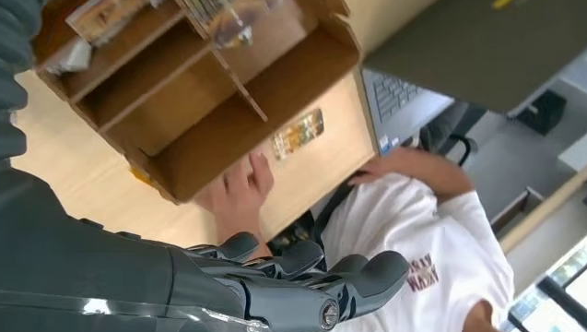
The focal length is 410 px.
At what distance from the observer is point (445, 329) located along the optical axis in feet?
2.52

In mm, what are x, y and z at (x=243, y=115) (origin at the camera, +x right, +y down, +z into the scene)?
(-57, -57, 471)

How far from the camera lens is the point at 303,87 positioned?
0.46 meters

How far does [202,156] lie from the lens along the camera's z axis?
465 mm

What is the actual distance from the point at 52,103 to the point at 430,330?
716 mm

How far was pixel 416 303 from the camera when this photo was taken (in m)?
0.77

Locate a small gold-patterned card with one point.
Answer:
[299,134]

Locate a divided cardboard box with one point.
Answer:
(340,35)

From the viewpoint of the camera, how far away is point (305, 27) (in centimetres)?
48.3

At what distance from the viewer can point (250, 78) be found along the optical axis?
49.1 cm

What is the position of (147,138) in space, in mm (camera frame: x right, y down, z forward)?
(-167, -31, 472)

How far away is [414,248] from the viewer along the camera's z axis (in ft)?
2.64

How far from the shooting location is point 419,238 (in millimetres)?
813
